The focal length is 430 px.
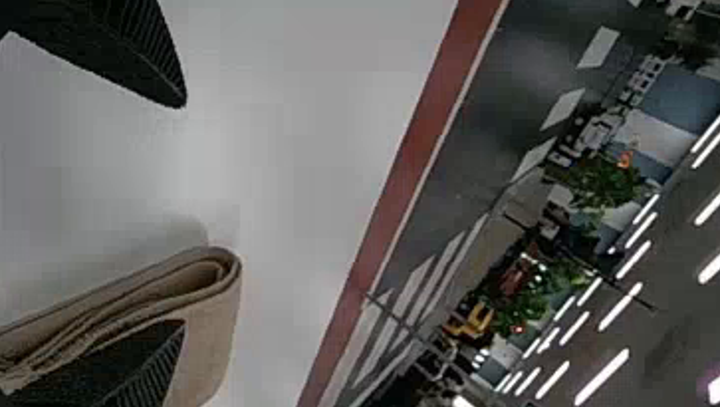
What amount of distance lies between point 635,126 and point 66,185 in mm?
13355

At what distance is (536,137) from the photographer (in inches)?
245.85

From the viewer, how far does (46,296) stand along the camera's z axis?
0.268m

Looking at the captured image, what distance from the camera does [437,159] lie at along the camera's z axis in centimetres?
335.9

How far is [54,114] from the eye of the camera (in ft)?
0.702

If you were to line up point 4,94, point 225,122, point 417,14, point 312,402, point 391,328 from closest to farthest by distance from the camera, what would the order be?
point 4,94 → point 225,122 → point 417,14 → point 312,402 → point 391,328

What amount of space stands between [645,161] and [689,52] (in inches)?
128.49

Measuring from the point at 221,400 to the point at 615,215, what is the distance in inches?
417.32

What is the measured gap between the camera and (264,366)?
625 mm

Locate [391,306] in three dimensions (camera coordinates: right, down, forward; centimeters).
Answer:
(35.8, 117.0, 485.0)

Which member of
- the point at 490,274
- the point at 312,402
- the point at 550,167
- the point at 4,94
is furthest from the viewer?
the point at 490,274

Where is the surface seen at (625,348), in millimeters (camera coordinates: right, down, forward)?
(4362, 2381, 6990)

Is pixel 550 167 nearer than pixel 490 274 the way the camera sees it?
Yes

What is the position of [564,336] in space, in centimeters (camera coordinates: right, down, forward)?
(419.2, 273.3, 876.0)

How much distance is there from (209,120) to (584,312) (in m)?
9.877

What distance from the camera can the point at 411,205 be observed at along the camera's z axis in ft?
11.332

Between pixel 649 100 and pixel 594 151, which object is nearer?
pixel 594 151

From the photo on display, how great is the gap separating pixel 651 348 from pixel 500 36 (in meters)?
6.022

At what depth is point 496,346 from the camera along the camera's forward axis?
9799mm

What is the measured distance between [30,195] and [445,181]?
3.722 metres

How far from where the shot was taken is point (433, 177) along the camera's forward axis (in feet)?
11.451

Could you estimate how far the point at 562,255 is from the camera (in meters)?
9.530

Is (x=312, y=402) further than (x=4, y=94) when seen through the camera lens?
Yes
